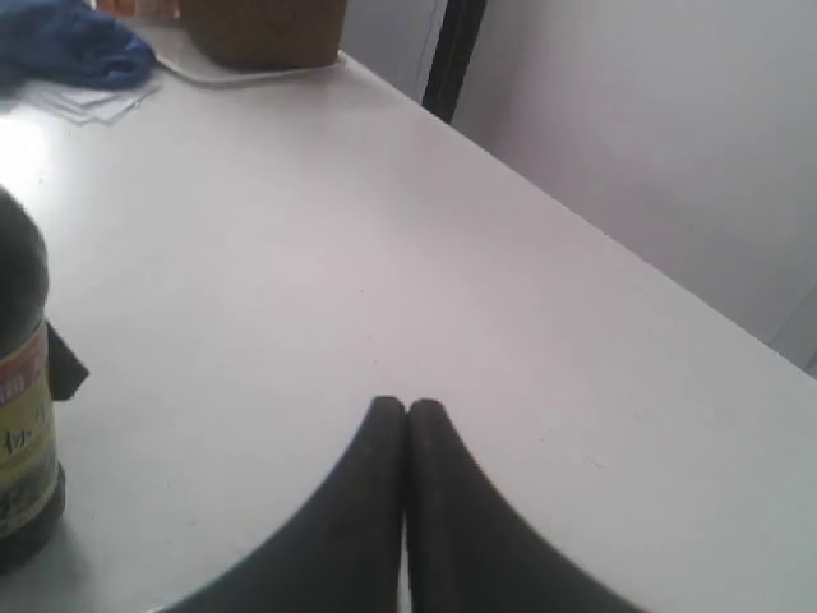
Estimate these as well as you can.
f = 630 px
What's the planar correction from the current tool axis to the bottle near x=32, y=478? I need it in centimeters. 14.1 cm to the left, 8.4 cm down.
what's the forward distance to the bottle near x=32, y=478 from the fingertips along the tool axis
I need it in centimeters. 10.1 cm.
